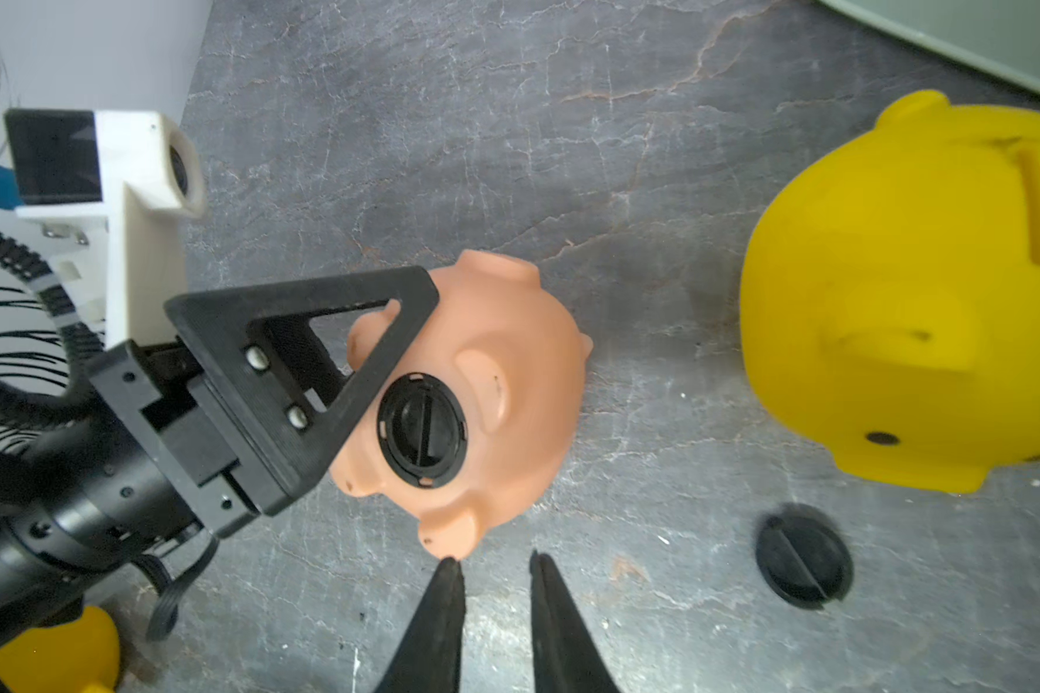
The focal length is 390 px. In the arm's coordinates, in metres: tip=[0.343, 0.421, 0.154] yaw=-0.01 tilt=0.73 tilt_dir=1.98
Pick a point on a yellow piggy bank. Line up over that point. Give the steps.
Yellow piggy bank: pixel (907, 274)
Where the gripper would land: (580, 494)
Error right in the image ≈ 0.106 m
Error up in the image ≈ 0.072 m
Image right, in the arm's axes = (cos(yaw), sin(yaw)) = (cos(-0.01), sin(-0.01)) = (1.000, -0.010)
Image up, in the arm's axes = (-sin(yaw), cos(yaw)) = (0.010, 1.000)
Move = error right · image right + error up · image up = 0.106 · (1.000, -0.010) + 0.072 · (0.010, 1.000) = (0.107, 0.071) m
Goal = tip + move = (0.343, 0.421) + (0.107, 0.071) = (0.450, 0.492) m
Length of the move = √(0.107² + 0.071²) = 0.128 m
Lined up before moving (within 0.02 m)? 0.128 ≥ 0.02, so no
